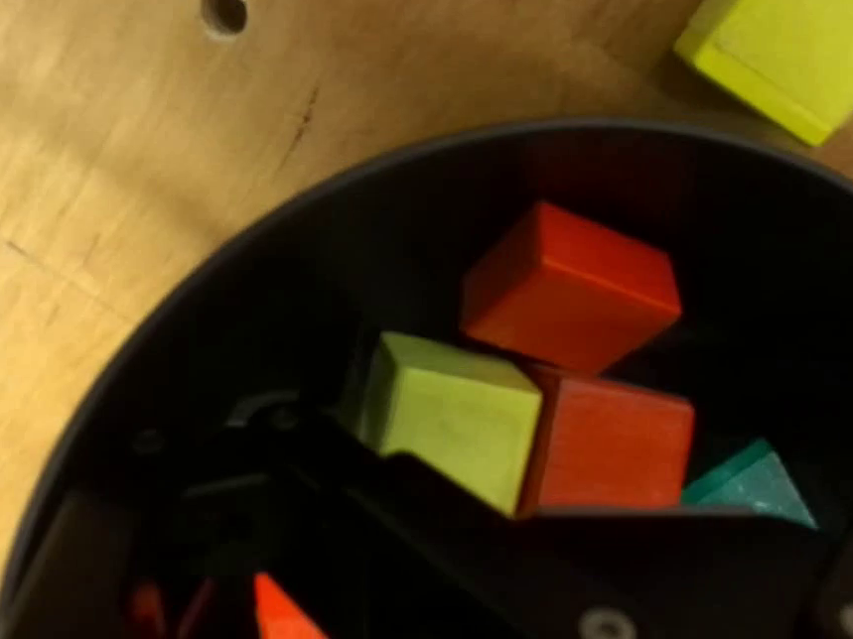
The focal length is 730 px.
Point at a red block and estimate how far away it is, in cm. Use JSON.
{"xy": [570, 293], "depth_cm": 13.3}
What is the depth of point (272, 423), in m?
0.112
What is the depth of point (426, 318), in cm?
15.6
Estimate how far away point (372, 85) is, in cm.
15.3
